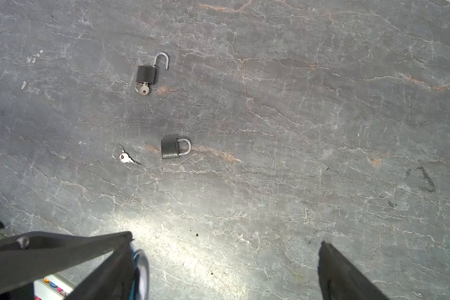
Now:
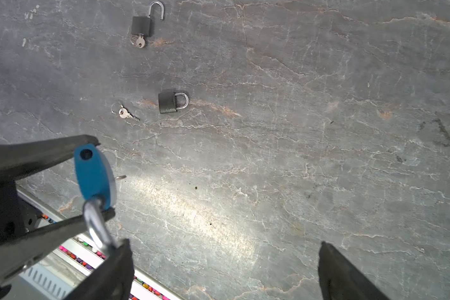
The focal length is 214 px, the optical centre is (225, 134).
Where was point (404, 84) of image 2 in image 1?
[389, 135]
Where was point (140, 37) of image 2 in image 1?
[144, 85]
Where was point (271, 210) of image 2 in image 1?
[273, 257]
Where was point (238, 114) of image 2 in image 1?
[239, 160]
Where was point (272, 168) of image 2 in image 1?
[272, 213]
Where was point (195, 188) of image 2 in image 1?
[196, 235]
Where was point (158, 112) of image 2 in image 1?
[160, 157]
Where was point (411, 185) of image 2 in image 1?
[404, 229]
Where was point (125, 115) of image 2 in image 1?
[126, 159]
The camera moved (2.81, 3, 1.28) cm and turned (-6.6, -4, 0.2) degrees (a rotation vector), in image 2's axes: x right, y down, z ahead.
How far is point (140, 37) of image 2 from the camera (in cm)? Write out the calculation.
Match in image 1: (144, 85)
Lens distortion: small, but non-square pixels can throw off triangulation
Depth by eye ~ 37.3 cm
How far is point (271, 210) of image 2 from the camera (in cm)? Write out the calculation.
Match in image 1: (273, 257)
Lens distortion: small, but non-square pixels can throw off triangulation
Depth by eye ~ 34.3 cm
